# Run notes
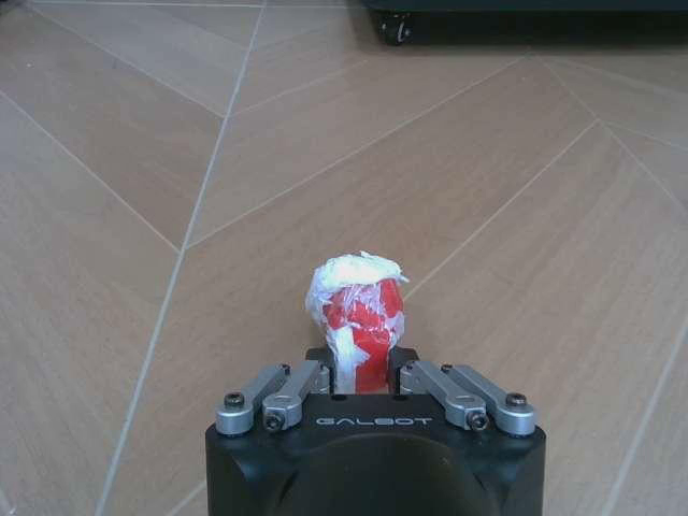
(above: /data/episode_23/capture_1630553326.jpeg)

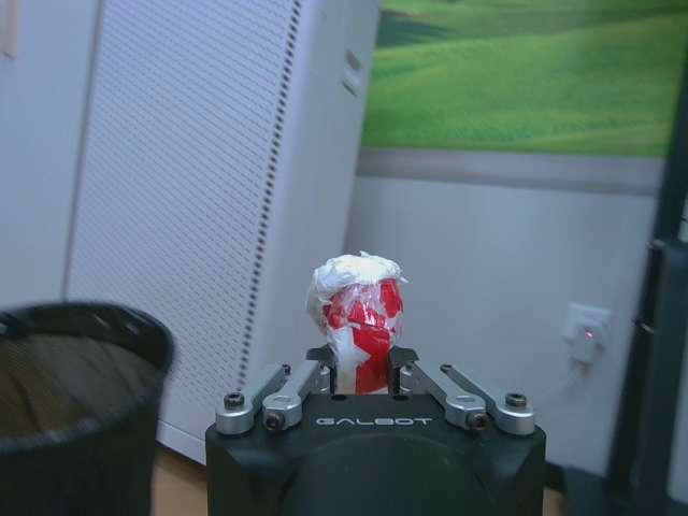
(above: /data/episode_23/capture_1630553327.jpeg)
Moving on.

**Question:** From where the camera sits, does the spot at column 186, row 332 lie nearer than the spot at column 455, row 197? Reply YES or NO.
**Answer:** YES

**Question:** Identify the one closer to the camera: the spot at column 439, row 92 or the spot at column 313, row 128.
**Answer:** The spot at column 313, row 128

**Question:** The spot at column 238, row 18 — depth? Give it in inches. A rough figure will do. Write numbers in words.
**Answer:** Twenty-four inches

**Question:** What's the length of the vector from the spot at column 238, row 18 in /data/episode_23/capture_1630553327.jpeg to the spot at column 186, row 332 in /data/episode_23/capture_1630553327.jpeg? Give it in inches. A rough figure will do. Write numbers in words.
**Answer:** Twenty-one inches

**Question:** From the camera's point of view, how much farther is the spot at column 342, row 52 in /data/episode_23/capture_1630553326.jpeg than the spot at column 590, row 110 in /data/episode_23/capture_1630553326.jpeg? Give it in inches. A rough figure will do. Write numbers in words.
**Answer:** Three inches

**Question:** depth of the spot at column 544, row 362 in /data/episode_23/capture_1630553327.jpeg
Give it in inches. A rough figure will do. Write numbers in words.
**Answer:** Thirty inches

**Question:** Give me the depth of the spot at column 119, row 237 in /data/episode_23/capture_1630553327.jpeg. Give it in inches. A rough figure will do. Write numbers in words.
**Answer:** Twenty-nine inches

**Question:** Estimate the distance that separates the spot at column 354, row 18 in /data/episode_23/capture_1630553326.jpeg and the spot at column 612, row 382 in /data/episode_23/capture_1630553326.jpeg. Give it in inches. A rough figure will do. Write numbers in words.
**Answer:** Twenty-one inches

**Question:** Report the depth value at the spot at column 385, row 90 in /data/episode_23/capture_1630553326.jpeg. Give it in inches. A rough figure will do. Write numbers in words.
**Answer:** Fifteen inches

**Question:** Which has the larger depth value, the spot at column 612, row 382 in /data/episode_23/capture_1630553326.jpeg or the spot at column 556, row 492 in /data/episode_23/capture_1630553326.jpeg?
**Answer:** The spot at column 612, row 382 in /data/episode_23/capture_1630553326.jpeg

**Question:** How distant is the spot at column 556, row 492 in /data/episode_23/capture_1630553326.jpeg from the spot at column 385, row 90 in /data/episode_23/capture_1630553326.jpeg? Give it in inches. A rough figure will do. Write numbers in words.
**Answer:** Fourteen inches

